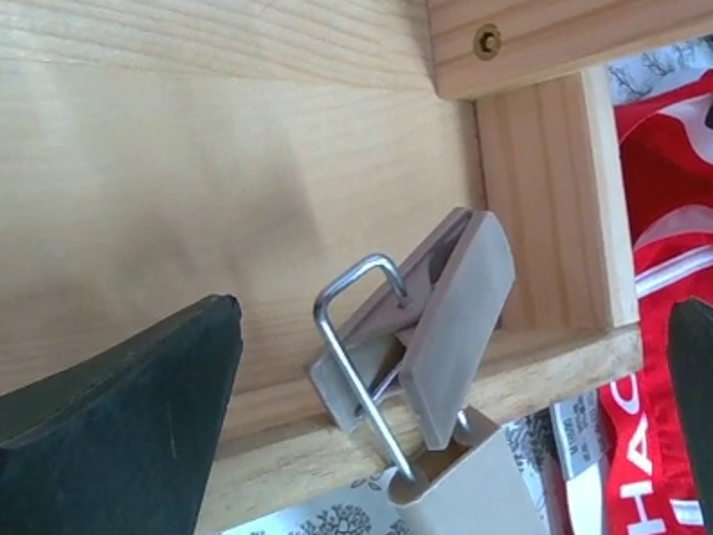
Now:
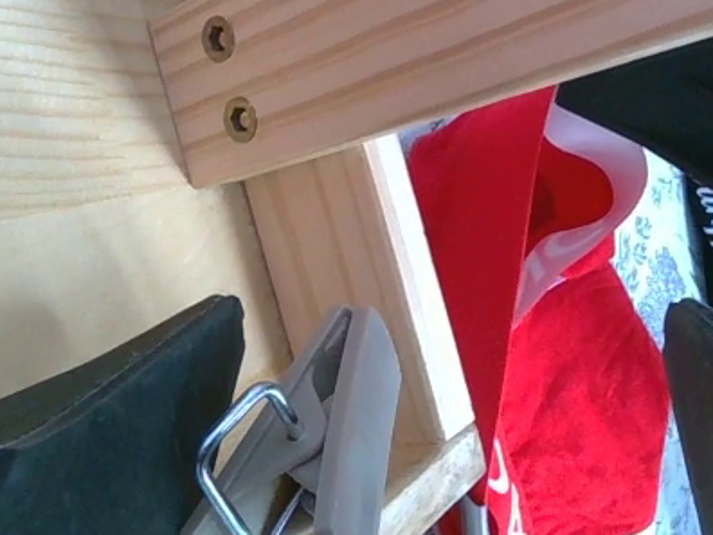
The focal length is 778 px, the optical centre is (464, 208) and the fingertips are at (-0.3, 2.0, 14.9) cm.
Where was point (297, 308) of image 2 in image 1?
[504, 207]
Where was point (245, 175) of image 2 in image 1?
[482, 90]
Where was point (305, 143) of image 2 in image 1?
[540, 59]
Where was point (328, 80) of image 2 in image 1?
[567, 9]
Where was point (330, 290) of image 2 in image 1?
[534, 196]
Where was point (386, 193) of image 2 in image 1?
[594, 117]
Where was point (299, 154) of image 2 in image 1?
[532, 69]
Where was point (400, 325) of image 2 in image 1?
[586, 227]
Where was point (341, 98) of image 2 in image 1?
[575, 23]
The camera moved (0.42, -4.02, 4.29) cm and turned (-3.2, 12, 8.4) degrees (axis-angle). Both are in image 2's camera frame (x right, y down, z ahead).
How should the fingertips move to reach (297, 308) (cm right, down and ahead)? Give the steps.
Same point in image 1: (504, 207)
Lens distortion: small
Without the rotation = (504, 207) rotated by (3.2, -12, -8.4) degrees = (337, 169)
Shift in y = 169 − 308 = -139 px
Pixels from centre = 169 − 208 = -39 px
Depth = (focal length × move down − pixels from centre × move ahead) ÷ shift = (778 × (-4.02) − (-39) × 4.29) ÷ (-139) = (-3127.56 − (-167.31)) ÷ (-139) = -2960.25 ÷ (-139) = 21.3 cm
Right of the camera = (x − centre x) × depth ÷ focal length = (297 − 464) × 21.3 ÷ 778 = -4.6 cm
Down from the camera = (y − centre y) × depth ÷ focal length = (308 − 208) × 21.3 ÷ 778 = 2.7 cm
Offset = (right, down, depth) − fingertips = (-4.6, 2.7, 21.3) − (-0.3, 2.0, 14.9) = (-4.3, 0.7, 6.4) cm
Would closing now pinch that exact spot? no
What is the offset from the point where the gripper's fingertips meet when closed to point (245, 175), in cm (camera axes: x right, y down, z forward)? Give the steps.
Same point in image 1: (482, 90)
Lens distortion: small
Without the rotation = (482, 90) rotated by (3.2, -12, -8.4) degrees = (296, 53)
Shift in y = 53 − 175 = -122 px
Pixels from centre = 53 − 208 = -155 px
Depth = (focal length × move down − pixels from centre × move ahead) ÷ shift = (778 × (-4.02) − (-155) × 4.29) ÷ (-122) = (-3127.56 − (-664.95)) ÷ (-122) = -2462.61 ÷ (-122) = 20.2 cm
Right of the camera = (x − centre x) × depth ÷ focal length = (245 − 464) × 20.2 ÷ 778 = -5.7 cm
Down from the camera = (y − centre y) × depth ÷ focal length = (175 − 208) × 20.2 ÷ 778 = -0.9 cm
Offset = (right, down, depth) − fingertips = (-5.7, -0.9, 20.2) − (-0.3, 2.0, 14.9) = (-5.4, -2.9, 5.3) cm
Would closing now pinch that exact spot? no
